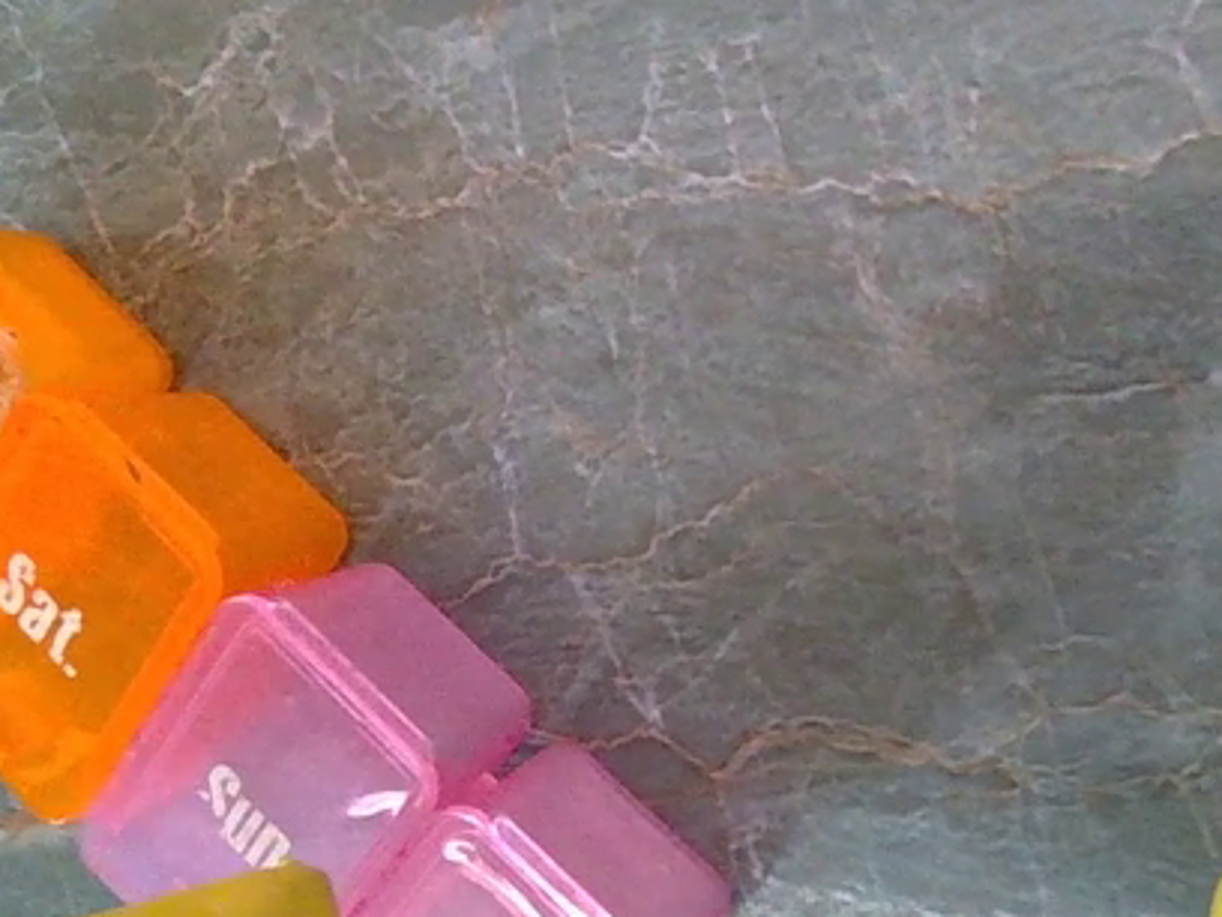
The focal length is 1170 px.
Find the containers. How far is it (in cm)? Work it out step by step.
Location: (250, 675)
Endpoints: (186, 670), (397, 861)
Span in the image = √((397 − 186)² + (861 − 670)²) = 285 px
Physical span ≈ 2.8 cm
Distance = focal length × physical span / span in the image = 1170 × 2.8 / 285 = 11.5 cm
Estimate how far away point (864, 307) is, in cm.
11.1
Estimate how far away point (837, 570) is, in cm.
11.6
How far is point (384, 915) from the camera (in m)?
0.11
